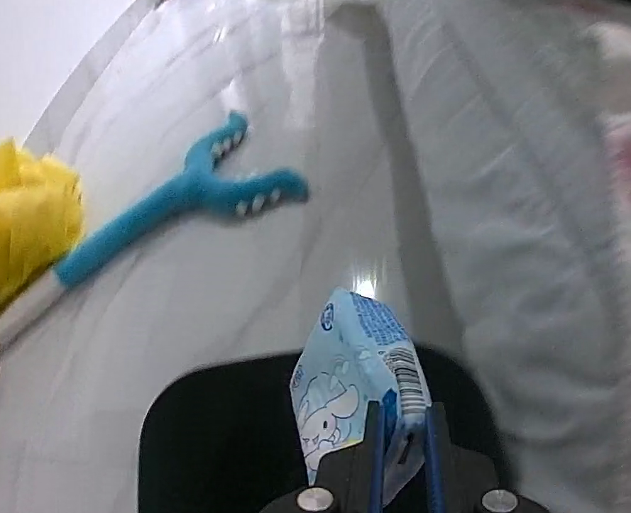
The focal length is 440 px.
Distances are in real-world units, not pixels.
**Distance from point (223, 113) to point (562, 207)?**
850 mm

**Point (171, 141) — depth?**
888 mm

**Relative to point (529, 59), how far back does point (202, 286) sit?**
427 mm

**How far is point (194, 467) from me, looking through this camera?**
274 mm

